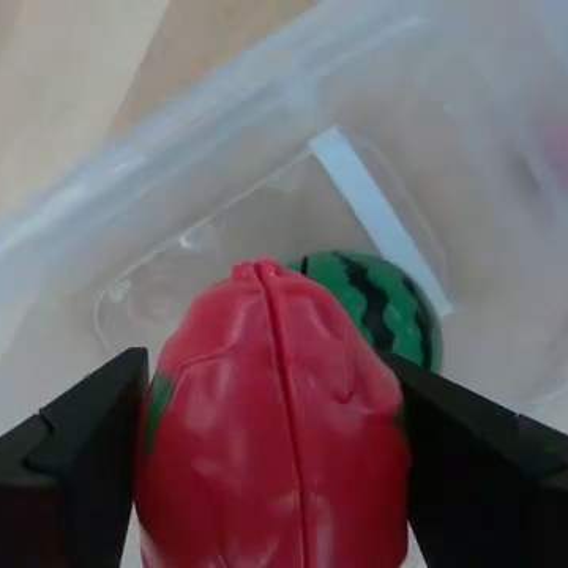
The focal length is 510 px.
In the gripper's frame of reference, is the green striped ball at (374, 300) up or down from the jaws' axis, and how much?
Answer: Up by 0.1 inches
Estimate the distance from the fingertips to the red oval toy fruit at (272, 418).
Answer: 1.3 inches
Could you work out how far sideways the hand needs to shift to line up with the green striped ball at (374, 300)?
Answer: Right by 1.3 inches
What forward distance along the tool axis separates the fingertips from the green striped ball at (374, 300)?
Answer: 1.6 inches
